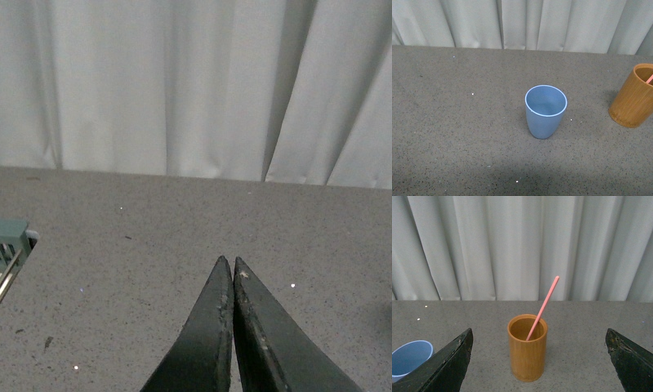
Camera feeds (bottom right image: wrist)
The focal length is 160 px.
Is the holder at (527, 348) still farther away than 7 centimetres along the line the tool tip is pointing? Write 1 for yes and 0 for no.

1

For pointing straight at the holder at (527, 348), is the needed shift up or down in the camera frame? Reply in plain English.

Shift down.

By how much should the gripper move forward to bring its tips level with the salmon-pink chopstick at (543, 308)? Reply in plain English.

20.2 centimetres more.

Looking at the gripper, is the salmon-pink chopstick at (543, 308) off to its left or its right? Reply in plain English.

Right, judging by the image.

